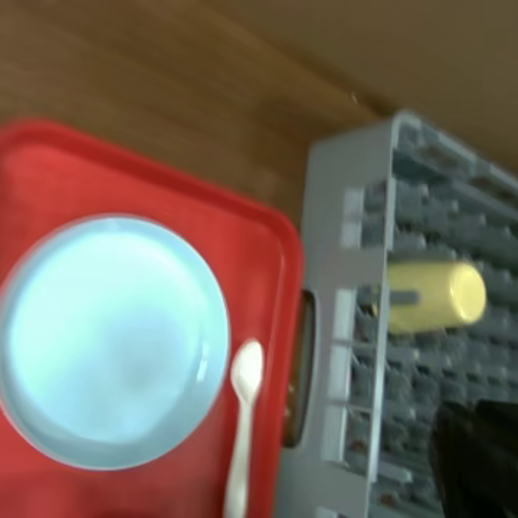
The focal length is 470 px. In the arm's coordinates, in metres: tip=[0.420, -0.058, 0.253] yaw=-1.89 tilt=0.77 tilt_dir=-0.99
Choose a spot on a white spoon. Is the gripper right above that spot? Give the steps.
White spoon: at (246, 369)
Spot straight below the gripper: (7, 347)
Offset right in the picture ≈ 0.198 m
Offset up in the picture ≈ -0.023 m
Picture right, in the arm's axes = (cos(yaw), sin(yaw)) = (cos(-1.89), sin(-1.89)) = (-0.314, -0.949)
Picture up, in the arm's axes = (-sin(yaw), cos(yaw)) = (0.949, -0.314)
Move = offset right × picture right + offset up × picture up = 0.198 × (-0.314, -0.949) + (-0.023) × (0.949, -0.314) = (-0.084, -0.181) m
Target = tip + move = (0.420, -0.058) + (-0.084, -0.181) = (0.336, -0.239) m
Length of the move = √((-0.084)² + (-0.181)²) = 0.200 m
Lined up (within 0.02 m)? 0.200 ≥ 0.02, so no
